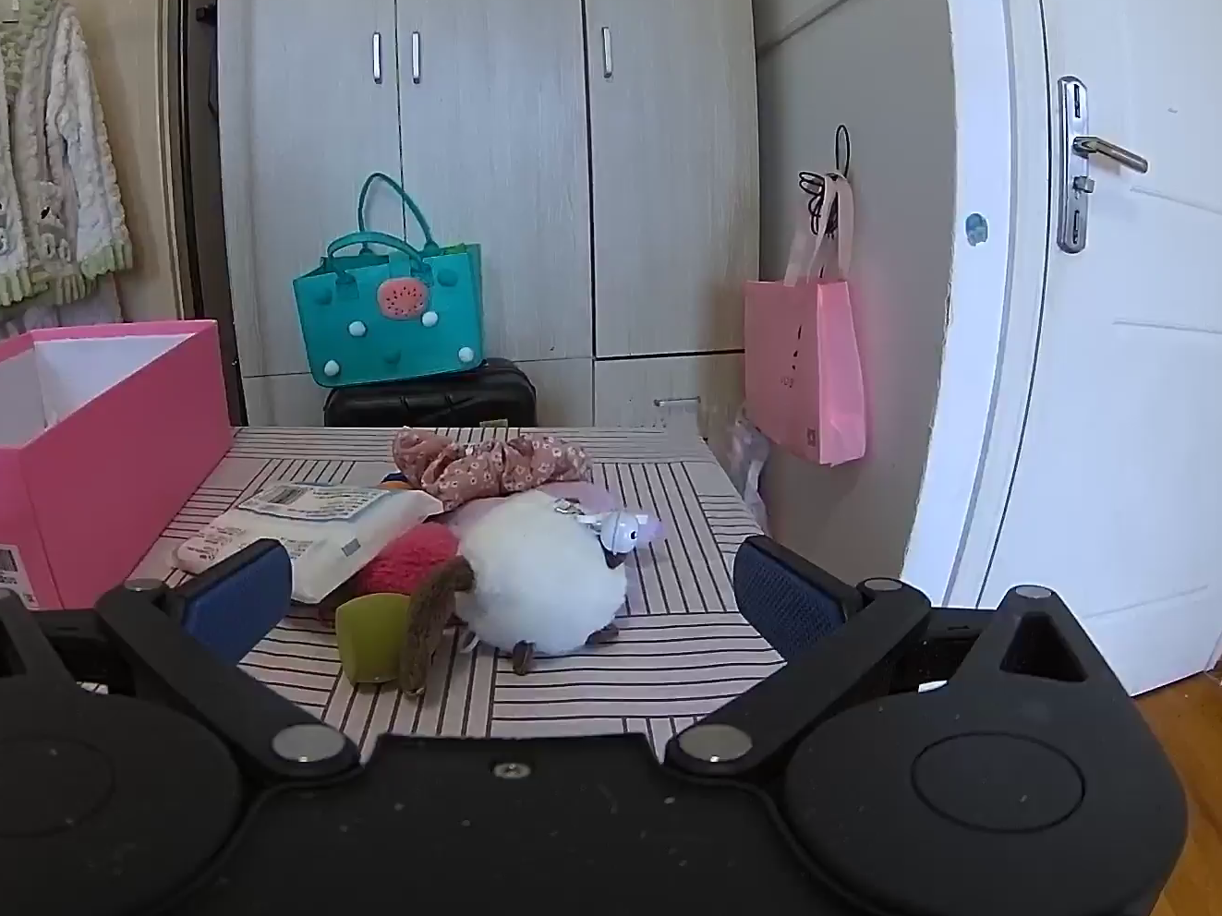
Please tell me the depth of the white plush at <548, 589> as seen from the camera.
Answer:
Maybe 286 millimetres.
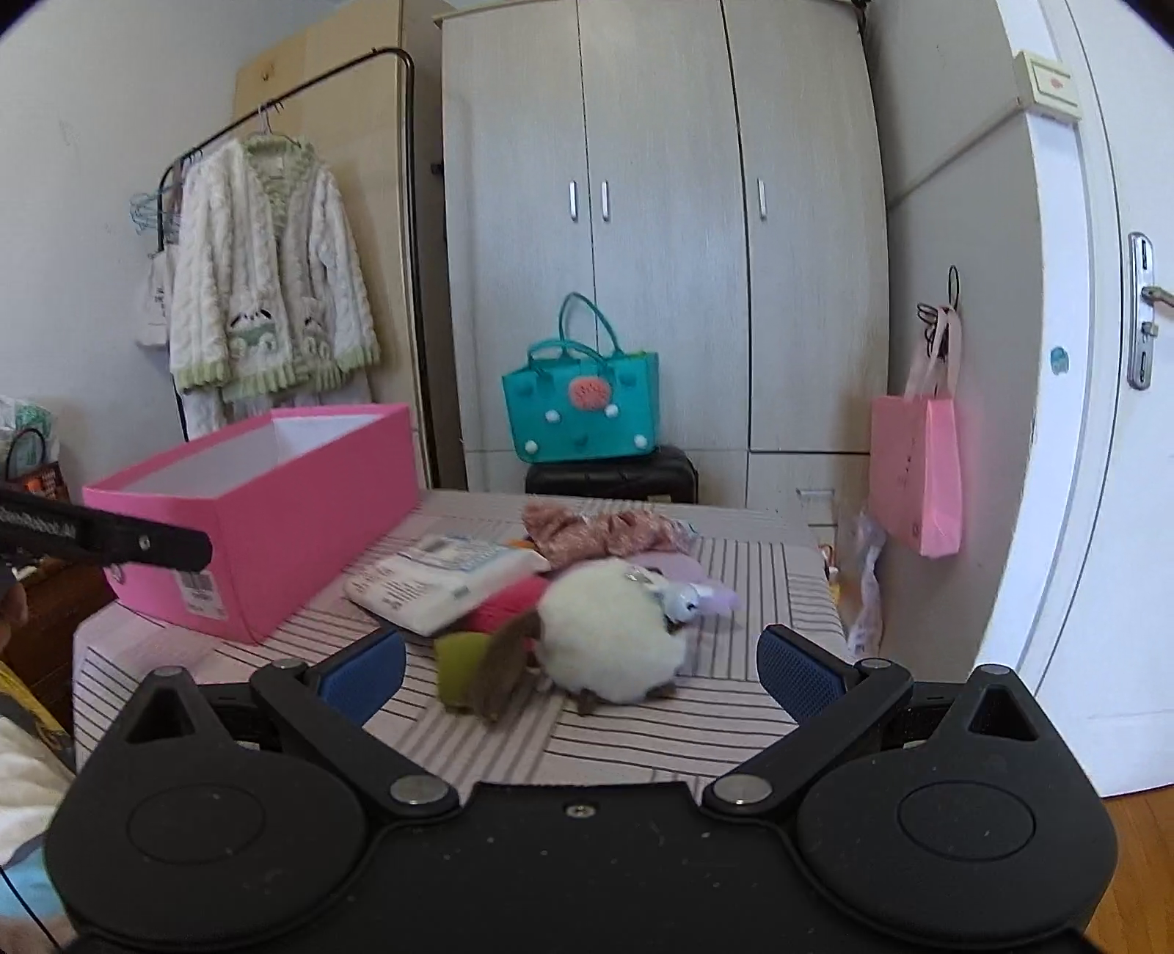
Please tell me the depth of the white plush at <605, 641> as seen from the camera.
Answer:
Maybe 261 millimetres.
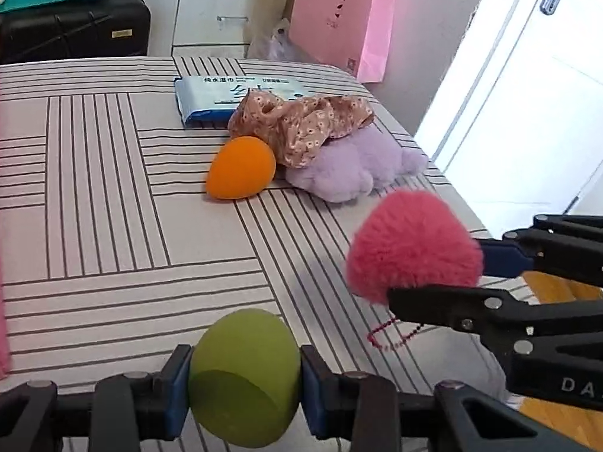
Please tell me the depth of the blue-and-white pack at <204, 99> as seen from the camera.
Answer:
Maybe 354 millimetres.
